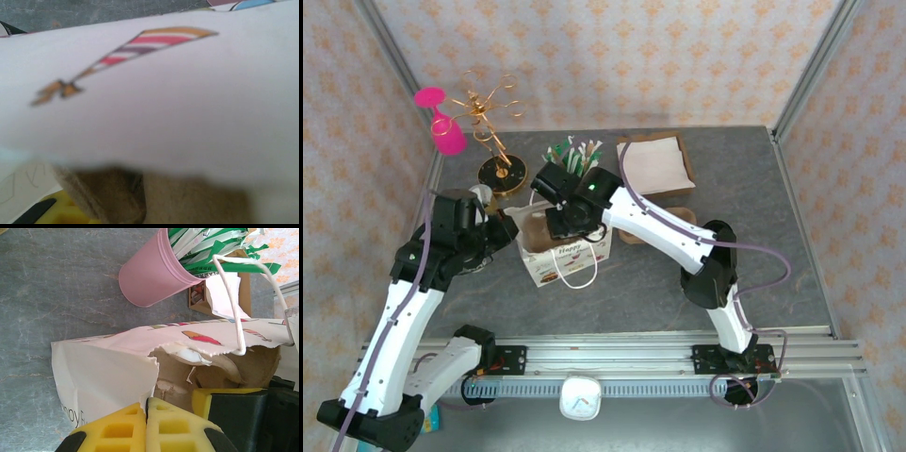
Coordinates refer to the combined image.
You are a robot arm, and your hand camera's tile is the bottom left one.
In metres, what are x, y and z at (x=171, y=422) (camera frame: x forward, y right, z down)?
(0.071, 0.009, 0.031)

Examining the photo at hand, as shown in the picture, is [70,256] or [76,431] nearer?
[76,431]

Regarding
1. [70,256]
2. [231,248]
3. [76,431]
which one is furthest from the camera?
[70,256]

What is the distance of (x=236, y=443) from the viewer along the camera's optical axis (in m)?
0.126

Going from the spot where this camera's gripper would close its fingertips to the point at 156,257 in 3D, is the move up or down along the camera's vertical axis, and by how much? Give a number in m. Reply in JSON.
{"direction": "up", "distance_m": 0.159}

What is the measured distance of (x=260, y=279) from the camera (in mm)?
756

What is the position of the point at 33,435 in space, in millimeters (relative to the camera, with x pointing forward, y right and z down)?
(268, -168, 140)

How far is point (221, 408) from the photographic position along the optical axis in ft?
0.444

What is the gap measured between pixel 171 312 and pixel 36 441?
1.184 ft

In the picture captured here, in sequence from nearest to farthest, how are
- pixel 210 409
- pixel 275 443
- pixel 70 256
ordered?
pixel 275 443 < pixel 210 409 < pixel 70 256

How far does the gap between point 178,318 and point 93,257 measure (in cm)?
23.7

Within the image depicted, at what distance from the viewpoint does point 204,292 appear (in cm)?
44.5

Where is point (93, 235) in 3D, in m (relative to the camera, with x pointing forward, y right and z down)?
(0.359, -0.105, -0.206)

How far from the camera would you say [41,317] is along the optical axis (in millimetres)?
291

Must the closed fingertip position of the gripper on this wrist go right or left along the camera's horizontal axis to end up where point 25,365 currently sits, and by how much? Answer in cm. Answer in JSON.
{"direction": "left", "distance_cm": 18.3}

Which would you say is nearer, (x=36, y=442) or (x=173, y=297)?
(x=36, y=442)

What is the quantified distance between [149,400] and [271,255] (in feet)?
2.710

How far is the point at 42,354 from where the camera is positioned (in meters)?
0.287

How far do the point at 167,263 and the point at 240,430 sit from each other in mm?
227

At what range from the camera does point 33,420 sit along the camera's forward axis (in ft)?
0.886

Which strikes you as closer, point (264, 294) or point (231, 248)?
point (231, 248)

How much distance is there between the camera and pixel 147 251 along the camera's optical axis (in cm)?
29.2

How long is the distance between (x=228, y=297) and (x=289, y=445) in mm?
485

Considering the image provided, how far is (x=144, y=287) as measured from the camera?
333 mm

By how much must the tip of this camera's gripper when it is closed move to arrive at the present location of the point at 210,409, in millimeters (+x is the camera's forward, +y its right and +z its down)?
(48, 48, 18)

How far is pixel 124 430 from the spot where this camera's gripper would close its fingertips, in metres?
0.024
